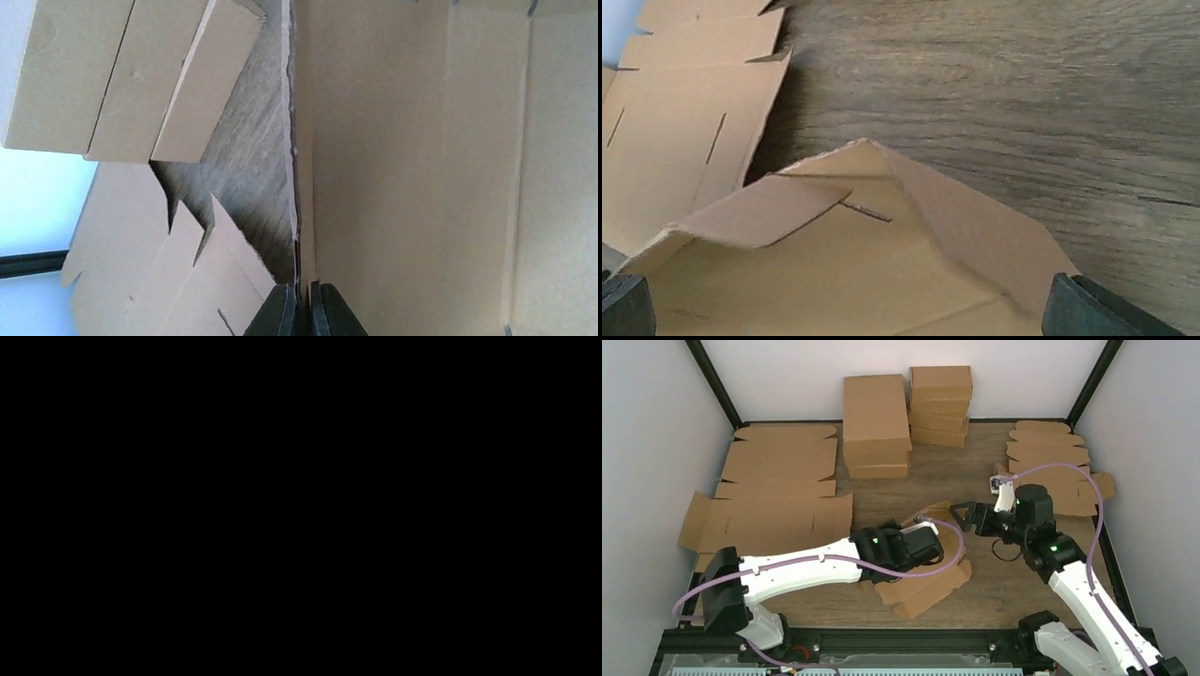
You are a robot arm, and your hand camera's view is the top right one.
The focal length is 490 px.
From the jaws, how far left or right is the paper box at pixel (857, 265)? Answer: 0.005 m right
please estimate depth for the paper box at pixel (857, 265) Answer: around 0.265 m
